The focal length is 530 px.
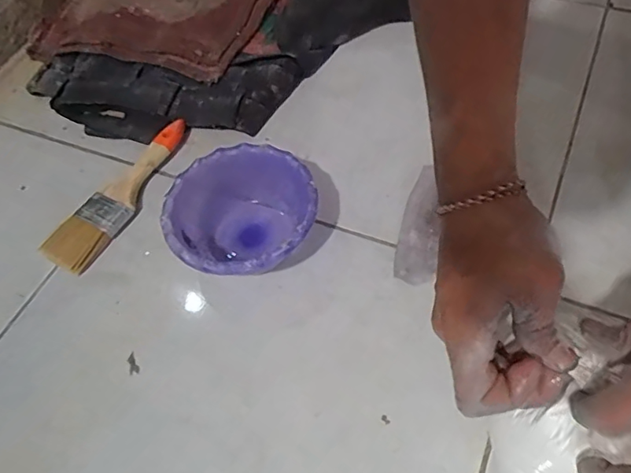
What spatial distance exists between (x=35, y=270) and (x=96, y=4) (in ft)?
1.218

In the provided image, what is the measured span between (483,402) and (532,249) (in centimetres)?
7.6

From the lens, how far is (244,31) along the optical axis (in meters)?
0.625

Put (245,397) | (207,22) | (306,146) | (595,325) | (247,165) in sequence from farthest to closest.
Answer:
(207,22), (306,146), (247,165), (245,397), (595,325)

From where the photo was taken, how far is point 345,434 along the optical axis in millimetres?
390

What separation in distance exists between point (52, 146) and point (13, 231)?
11.4 cm

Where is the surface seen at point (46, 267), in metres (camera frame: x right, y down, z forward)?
(-0.249, 0.028, 0.507)

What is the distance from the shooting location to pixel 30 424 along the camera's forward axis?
42.1cm

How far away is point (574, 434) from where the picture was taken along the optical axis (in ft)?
0.877

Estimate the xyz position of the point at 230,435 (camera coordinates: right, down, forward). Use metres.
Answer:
(-0.063, 0.148, 0.401)

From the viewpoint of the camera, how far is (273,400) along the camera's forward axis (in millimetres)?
412

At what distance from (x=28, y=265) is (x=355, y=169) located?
32.0 centimetres

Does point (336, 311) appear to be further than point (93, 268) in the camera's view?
No

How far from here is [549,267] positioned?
25.0 centimetres

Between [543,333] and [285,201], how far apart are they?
293mm

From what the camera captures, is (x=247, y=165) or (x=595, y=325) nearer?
(x=595, y=325)

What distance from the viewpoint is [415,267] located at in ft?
1.458

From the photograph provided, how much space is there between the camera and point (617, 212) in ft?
1.502

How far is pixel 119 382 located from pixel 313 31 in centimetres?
41.7

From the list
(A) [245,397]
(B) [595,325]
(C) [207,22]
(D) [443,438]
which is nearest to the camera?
(B) [595,325]

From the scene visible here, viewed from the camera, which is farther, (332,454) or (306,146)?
(306,146)

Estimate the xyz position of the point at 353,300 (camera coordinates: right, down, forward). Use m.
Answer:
(0.033, 0.054, 0.448)

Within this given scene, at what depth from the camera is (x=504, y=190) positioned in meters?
0.257
